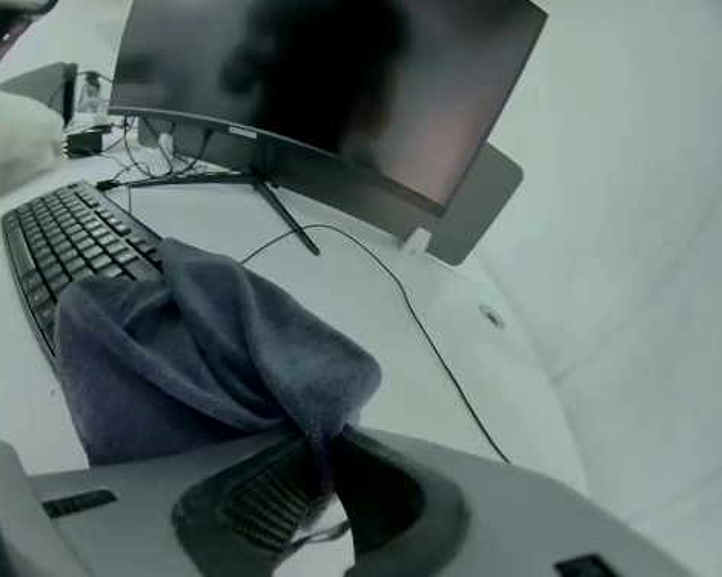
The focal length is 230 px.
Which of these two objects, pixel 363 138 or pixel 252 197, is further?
pixel 252 197

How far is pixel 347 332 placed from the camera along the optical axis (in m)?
0.22

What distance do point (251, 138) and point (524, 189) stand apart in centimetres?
79.4

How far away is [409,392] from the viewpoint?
0.20m

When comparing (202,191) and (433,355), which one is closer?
(433,355)

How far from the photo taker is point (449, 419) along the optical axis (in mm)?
195

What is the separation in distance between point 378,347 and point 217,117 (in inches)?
15.13

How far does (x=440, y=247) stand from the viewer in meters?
0.46

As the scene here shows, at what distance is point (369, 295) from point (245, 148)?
37.7 cm

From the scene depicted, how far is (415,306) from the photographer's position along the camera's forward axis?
317 millimetres

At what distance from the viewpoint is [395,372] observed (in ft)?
0.70

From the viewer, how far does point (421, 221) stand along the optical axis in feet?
1.44

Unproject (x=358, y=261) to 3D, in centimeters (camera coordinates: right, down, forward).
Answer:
(-0.3, -4.0, 34.1)

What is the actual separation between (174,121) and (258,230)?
0.24 meters

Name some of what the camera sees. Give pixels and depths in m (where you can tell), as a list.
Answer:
- black keyboard [69, 246]
- grey-blue cloth [200, 350]
- white desk [453, 361]: 0.258 m
- large dark curved monitor [315, 52]

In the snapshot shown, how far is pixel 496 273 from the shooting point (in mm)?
624

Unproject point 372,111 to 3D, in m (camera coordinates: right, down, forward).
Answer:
(0.020, -0.228, 0.264)

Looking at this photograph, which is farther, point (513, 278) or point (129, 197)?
point (513, 278)
